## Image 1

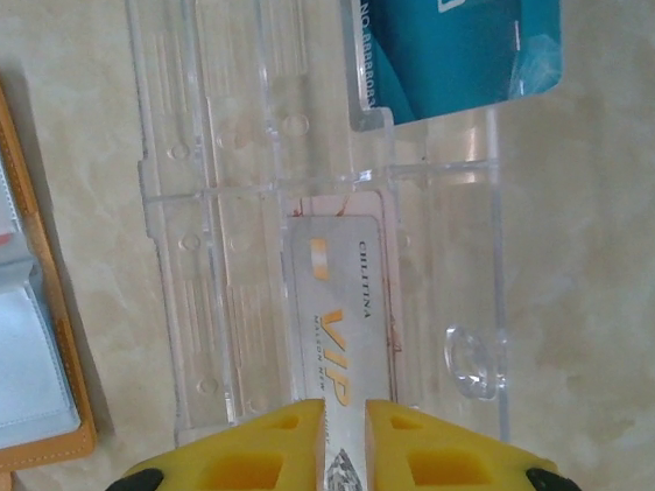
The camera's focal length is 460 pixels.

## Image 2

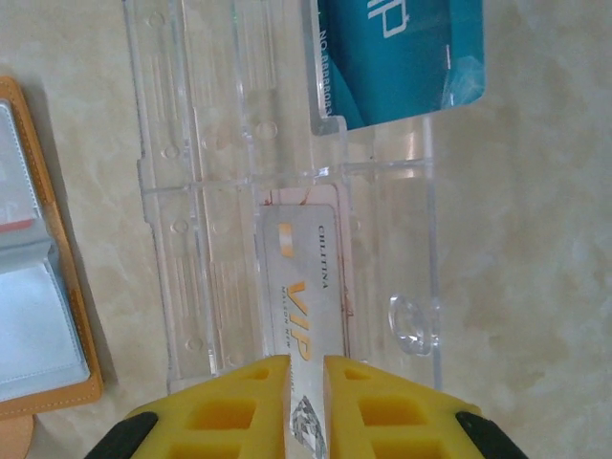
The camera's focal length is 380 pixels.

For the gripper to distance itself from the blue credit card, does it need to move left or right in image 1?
left

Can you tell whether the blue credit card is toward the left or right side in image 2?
right

